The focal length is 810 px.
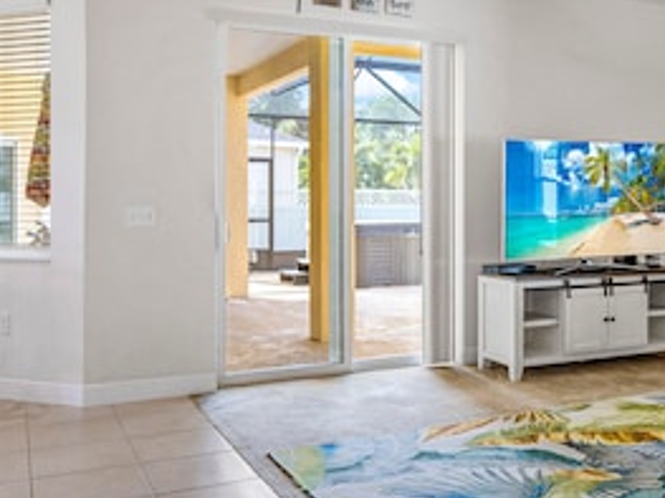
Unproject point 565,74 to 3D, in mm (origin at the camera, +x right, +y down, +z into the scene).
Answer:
(1719, -1285, 5779)

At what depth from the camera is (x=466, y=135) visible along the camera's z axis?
549 centimetres

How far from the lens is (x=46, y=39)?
4.87 metres

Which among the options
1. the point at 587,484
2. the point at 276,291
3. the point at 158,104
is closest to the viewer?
the point at 587,484

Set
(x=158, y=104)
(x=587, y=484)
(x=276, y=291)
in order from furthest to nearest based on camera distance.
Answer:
1. (x=276, y=291)
2. (x=158, y=104)
3. (x=587, y=484)

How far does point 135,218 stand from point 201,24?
120 cm

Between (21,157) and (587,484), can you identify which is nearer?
(587,484)

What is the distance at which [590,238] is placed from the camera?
550 centimetres

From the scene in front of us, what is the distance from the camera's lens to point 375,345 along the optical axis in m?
6.12

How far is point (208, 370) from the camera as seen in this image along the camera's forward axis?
4.97 m

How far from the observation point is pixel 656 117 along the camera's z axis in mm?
6122

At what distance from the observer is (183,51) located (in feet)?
15.9

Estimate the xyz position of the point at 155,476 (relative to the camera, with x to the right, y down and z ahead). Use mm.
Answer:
(-704, 927, 3496)

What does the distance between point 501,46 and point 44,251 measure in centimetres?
322

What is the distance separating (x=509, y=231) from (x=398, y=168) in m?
2.98

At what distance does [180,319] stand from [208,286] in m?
0.24

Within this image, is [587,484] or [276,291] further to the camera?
[276,291]

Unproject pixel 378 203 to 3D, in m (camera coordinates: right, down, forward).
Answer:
(0.52, -0.50, 8.85)

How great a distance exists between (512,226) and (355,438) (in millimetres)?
2059

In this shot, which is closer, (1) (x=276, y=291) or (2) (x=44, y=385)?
(2) (x=44, y=385)

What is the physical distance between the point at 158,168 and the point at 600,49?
336 centimetres

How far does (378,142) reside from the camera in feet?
27.3

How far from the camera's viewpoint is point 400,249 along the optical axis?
9.48 meters
